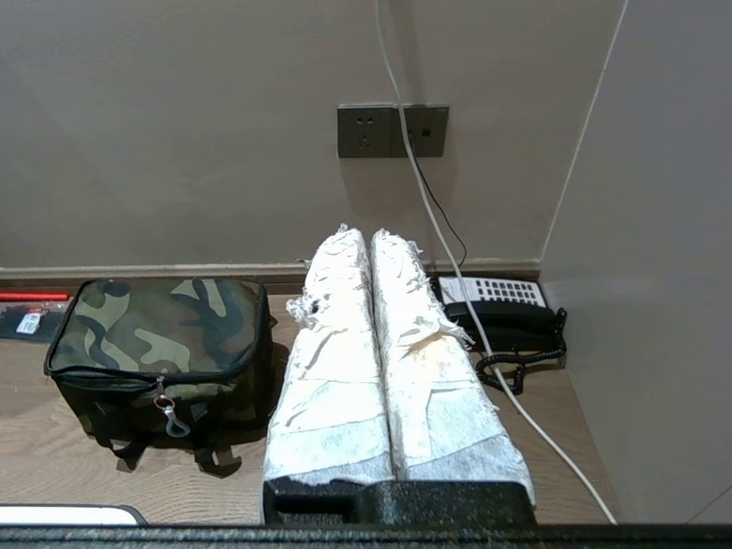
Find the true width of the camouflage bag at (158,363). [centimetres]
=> 32.6 centimetres
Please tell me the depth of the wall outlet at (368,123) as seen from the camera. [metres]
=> 0.788 metres
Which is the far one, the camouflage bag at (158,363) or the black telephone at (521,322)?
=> the black telephone
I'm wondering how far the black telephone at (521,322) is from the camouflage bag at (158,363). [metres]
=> 0.620 metres
